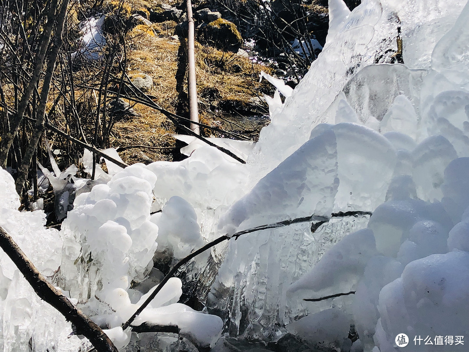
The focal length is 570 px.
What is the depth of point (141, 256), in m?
1.732
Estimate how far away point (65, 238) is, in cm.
173.2
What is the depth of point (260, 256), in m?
1.629
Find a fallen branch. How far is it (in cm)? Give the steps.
Position in the image: (236, 237)
Edges: (122, 327), (369, 213)
Size in pixels = sqrt((369 - 122)**2 + (327 - 213)**2) = 272 px
True size ~ 77.0 cm
Distance from the camera = focal length * true size / size in pixels = 570 * 77.0 / 272 = 161.4 cm
